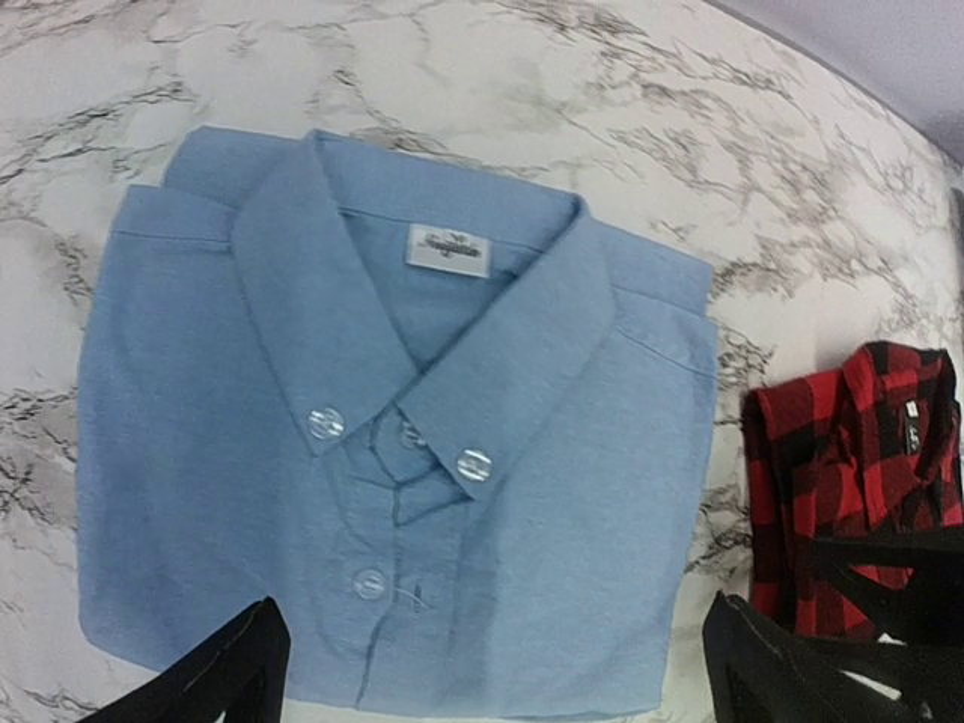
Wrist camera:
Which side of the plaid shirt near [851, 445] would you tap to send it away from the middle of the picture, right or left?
Left.

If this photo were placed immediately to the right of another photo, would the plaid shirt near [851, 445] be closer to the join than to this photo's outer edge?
No.

